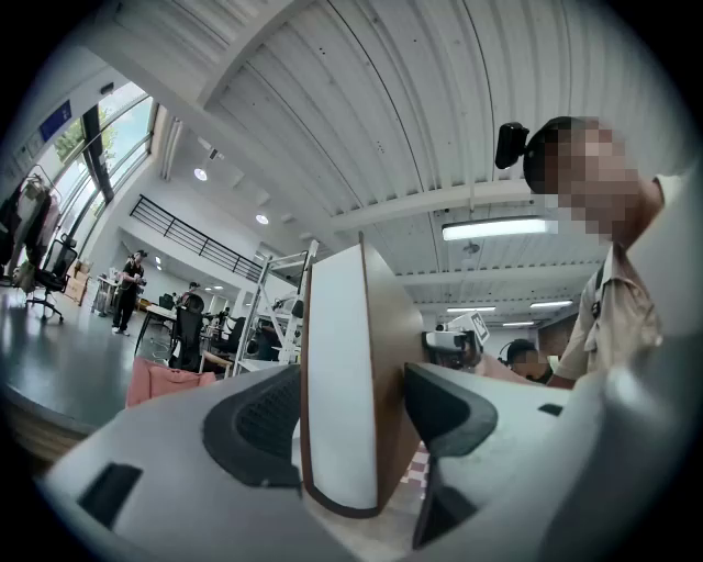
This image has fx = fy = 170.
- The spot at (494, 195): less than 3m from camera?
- Yes.
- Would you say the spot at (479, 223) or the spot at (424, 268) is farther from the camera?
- The spot at (424, 268).
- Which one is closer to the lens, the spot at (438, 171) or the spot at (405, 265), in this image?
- The spot at (438, 171).
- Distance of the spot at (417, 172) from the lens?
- 1.38m.
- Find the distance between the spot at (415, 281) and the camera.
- 3.29m.
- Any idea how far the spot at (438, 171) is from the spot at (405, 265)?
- 1.90m.
